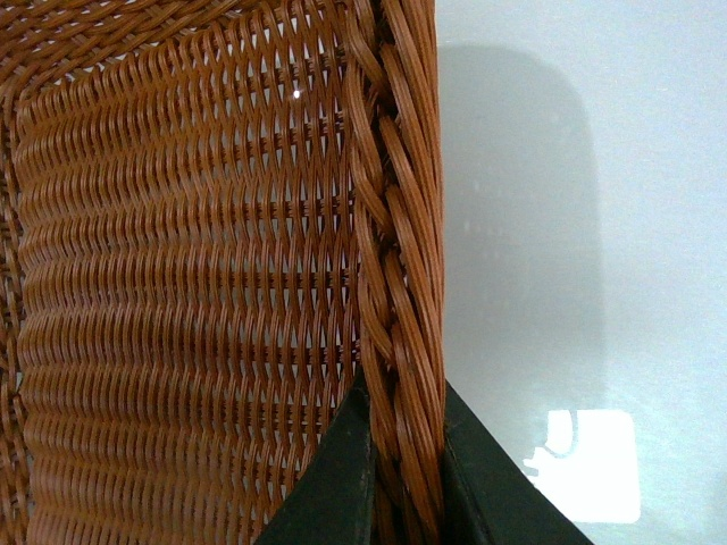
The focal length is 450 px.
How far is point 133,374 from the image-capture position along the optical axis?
17.6cm

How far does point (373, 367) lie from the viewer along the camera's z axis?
0.07 meters

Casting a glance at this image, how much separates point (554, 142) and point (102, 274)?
180 mm

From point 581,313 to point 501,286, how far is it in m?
0.03

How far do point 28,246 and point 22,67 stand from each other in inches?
2.96

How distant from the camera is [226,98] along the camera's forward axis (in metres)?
0.17

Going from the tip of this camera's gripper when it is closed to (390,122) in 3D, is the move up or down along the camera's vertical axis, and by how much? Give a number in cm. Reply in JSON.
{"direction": "up", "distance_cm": 5.0}

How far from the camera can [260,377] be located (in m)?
0.16

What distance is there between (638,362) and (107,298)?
199mm

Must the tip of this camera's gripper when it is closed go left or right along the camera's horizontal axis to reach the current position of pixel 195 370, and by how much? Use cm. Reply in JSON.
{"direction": "left", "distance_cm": 7.1}

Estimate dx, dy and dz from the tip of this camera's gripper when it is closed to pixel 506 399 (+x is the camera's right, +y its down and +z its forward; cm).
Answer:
(4.2, 2.0, 5.6)

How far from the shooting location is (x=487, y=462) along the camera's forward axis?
0.220 feet

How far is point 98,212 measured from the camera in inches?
7.29

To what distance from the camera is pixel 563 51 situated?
0.15 meters

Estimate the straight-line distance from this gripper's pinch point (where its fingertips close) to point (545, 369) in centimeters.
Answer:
7.7

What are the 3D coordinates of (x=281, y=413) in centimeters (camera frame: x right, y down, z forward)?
(-2.8, 4.6, 15.3)

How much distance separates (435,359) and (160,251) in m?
0.14

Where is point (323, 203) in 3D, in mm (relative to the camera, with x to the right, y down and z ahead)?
(-14, -25, 154)

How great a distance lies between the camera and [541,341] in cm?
15.5

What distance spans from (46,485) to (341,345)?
0.15 m

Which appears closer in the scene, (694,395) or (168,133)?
(694,395)

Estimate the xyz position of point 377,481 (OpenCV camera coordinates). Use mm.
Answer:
(2, 34, 74)

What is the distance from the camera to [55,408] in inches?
7.47

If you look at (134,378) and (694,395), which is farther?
(134,378)
